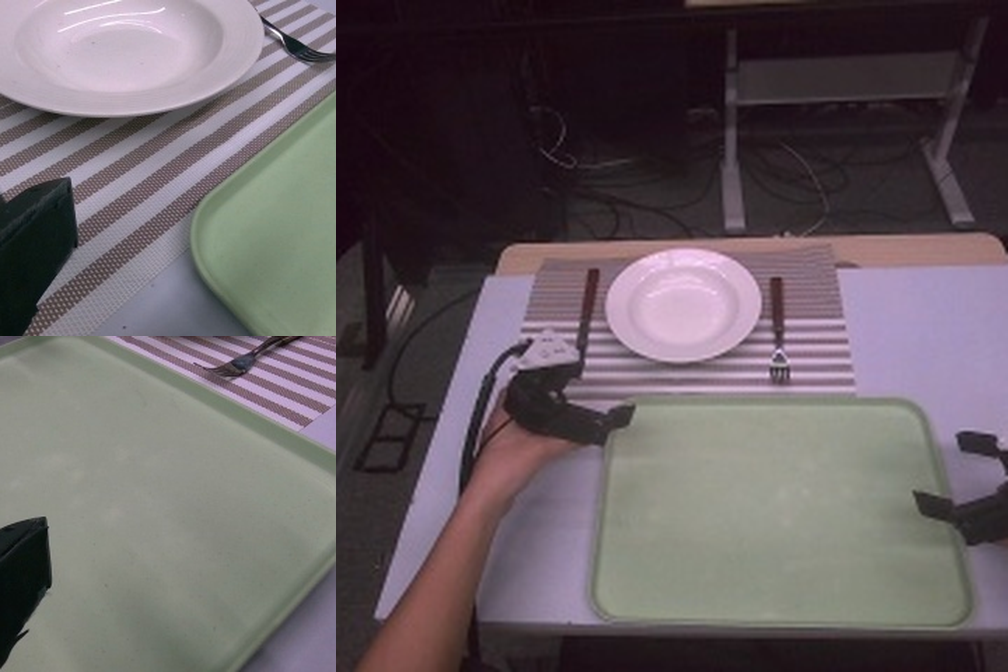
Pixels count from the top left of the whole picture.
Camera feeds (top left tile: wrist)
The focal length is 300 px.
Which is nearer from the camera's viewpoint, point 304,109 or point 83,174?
point 83,174

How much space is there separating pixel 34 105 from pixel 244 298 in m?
0.15

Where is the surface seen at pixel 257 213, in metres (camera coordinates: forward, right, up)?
(0.166, 0.050, -0.025)

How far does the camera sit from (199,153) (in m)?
0.20

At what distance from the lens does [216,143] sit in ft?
0.66

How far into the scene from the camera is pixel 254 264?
0.15m

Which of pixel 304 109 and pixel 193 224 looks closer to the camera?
pixel 193 224

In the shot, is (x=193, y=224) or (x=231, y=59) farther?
(x=231, y=59)

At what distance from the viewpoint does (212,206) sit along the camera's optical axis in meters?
0.16

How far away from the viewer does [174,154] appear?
0.636 ft

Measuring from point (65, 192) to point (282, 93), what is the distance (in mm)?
198

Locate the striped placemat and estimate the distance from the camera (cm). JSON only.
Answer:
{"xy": [145, 168], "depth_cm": 18.8}

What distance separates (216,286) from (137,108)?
3.94 inches

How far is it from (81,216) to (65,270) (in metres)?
0.03

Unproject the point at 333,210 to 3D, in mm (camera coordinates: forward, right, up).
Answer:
(166, 95, -24)

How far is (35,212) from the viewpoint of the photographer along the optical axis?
0.07 metres

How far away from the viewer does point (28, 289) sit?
6.9 centimetres

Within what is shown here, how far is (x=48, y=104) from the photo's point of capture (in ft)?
0.56
